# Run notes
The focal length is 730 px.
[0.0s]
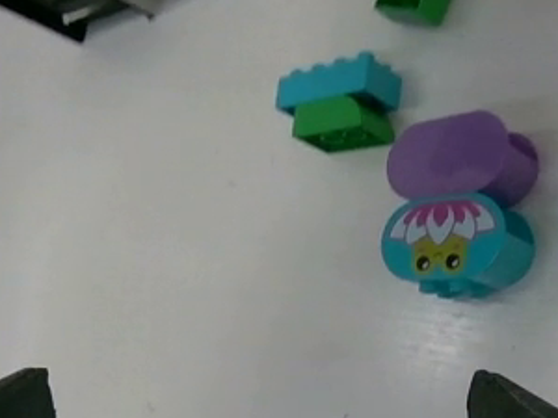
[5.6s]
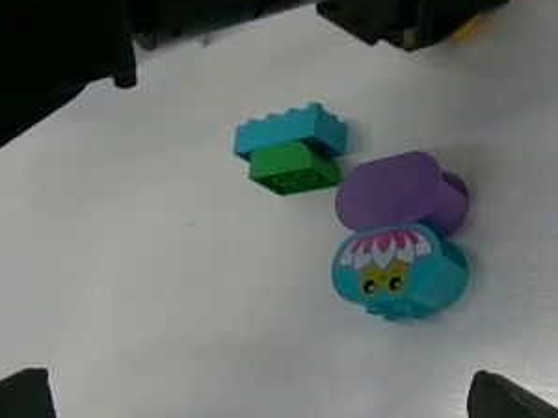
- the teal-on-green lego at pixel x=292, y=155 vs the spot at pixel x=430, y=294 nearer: The spot at pixel x=430, y=294
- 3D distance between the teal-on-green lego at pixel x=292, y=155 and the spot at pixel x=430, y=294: 12.3 centimetres
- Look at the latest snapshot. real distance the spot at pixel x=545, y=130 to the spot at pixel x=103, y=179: 35.8 centimetres
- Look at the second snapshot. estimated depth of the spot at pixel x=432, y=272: 34.5 centimetres
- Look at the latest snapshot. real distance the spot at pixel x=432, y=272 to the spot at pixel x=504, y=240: 4.4 centimetres
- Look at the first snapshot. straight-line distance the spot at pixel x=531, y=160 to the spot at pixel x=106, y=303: 33.9 centimetres
